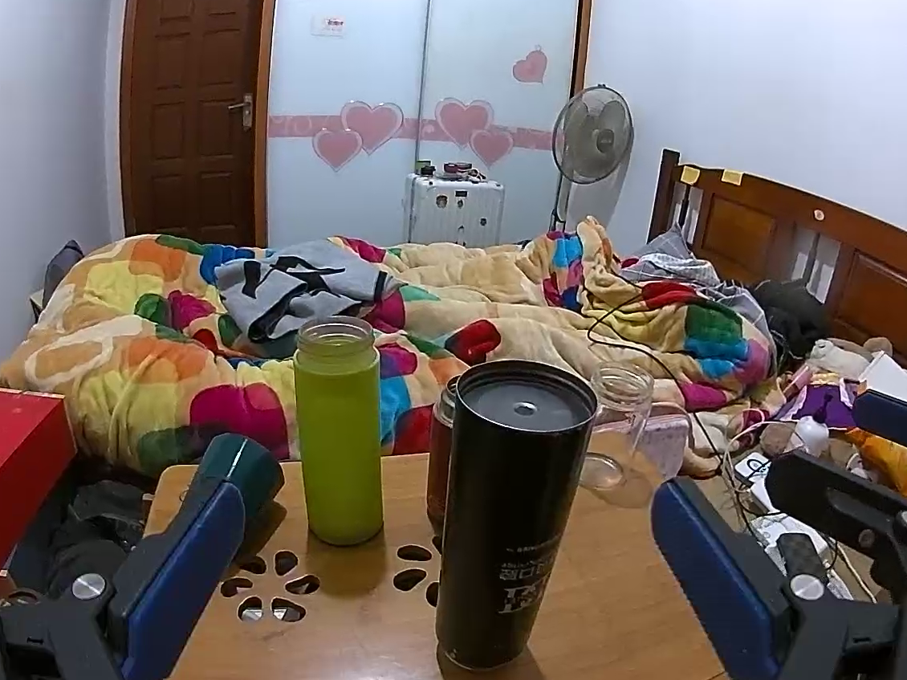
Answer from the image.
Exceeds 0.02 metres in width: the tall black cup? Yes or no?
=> Yes.
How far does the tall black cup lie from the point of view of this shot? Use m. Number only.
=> 0.207
